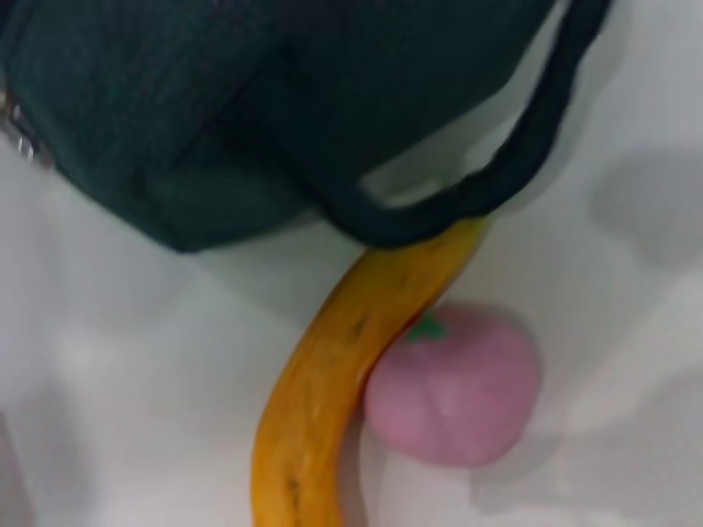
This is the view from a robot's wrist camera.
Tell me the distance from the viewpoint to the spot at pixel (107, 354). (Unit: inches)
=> Approximately 12.7 in.
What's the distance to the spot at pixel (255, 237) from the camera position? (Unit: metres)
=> Approximately 0.319 m.
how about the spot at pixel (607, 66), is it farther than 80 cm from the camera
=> No.
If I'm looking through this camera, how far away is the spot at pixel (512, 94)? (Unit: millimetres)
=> Approximately 317 mm.
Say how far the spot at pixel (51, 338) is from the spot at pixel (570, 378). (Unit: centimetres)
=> Approximately 24.6 cm.
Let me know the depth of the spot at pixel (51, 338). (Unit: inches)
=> Approximately 12.8 in.
